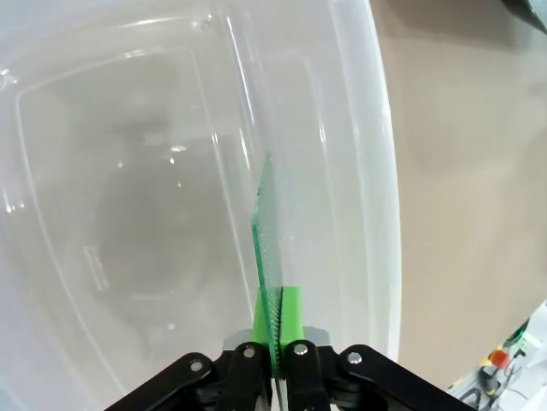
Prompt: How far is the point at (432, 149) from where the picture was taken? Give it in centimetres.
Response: 27.3

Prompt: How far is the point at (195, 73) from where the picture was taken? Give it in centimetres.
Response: 18.8

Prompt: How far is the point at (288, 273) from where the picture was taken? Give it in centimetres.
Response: 23.9

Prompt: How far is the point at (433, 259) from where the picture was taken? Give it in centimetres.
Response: 30.3

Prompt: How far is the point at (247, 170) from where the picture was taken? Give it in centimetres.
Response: 21.3

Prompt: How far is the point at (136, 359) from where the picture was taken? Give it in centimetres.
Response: 20.9

